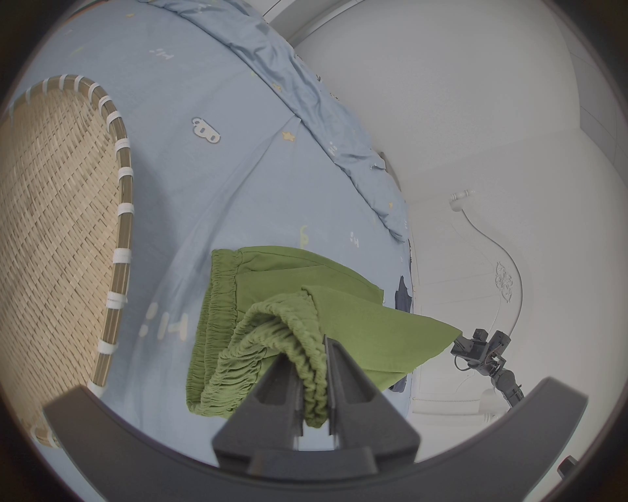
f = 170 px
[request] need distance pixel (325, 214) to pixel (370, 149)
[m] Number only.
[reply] 0.477
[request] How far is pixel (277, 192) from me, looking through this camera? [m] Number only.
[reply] 0.274
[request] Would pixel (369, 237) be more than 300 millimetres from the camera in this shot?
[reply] yes
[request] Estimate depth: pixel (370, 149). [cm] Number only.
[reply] 62.4
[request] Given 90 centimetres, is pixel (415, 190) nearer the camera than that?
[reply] no
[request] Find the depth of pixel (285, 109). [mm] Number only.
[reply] 350
